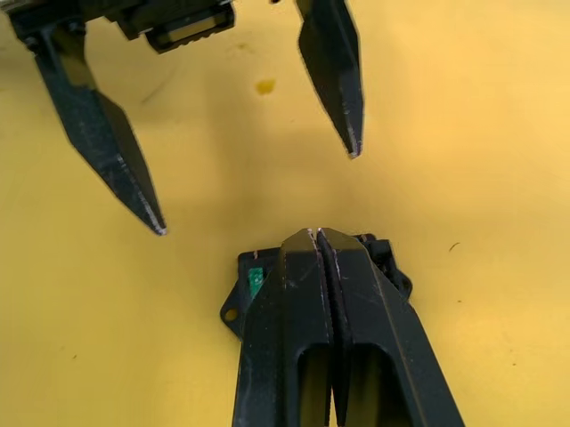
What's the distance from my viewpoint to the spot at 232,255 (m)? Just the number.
0.162
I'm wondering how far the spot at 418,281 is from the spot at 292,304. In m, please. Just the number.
0.115
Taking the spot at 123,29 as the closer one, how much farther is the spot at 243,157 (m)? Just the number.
0.053
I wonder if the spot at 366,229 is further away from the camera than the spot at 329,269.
Yes
